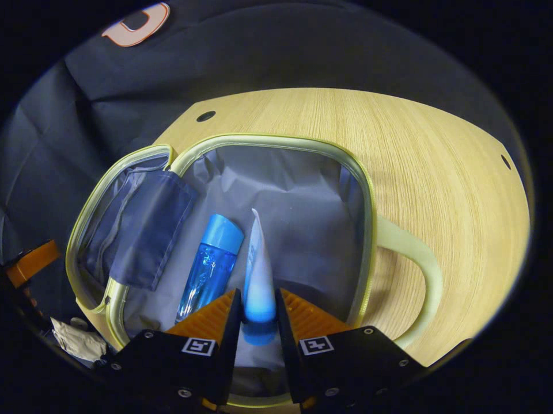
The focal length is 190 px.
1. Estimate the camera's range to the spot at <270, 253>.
7.3 inches
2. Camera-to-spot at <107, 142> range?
18.0 inches
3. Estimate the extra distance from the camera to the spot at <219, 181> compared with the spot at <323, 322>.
5.8 inches
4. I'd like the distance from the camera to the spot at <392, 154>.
8.8 inches
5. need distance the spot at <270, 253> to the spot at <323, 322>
4.2 inches
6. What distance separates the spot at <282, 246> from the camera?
7.3 inches
